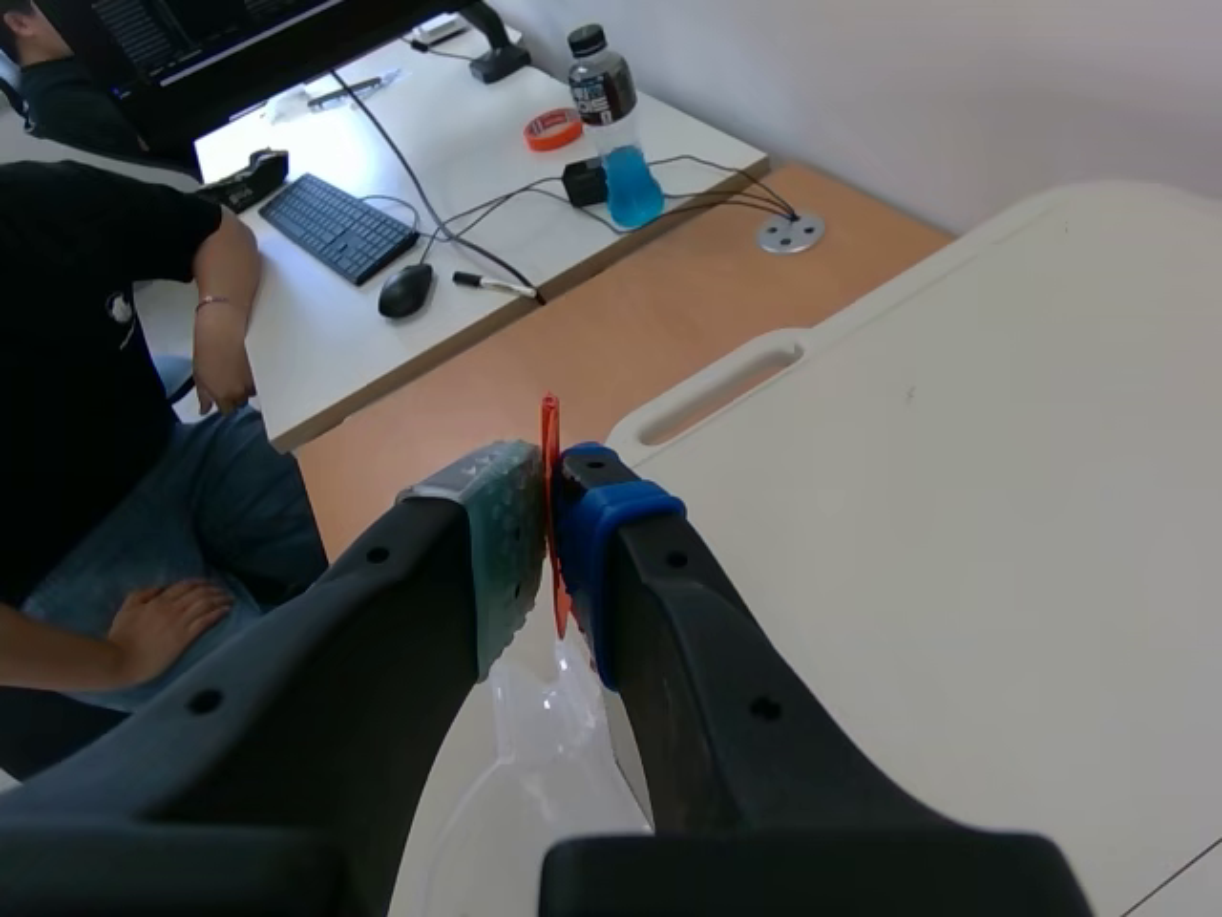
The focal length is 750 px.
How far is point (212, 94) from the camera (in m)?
1.080
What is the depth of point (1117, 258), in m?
0.383
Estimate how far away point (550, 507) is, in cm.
12.8
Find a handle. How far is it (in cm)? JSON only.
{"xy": [659, 421], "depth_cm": 41.3}
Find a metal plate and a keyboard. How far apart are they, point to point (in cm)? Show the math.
Metal plate: at (783, 237), depth ≈ 83.7 cm
Keyboard: at (337, 228), depth ≈ 111.8 cm
Offset in the image plane ≈ 61.8 cm
Depth offset = 111.8 - 83.7 = 28.1 cm
Distance = √(offset in the image plane² + depth offset²) = √(61.8² + 28.1²) = 67.9 cm
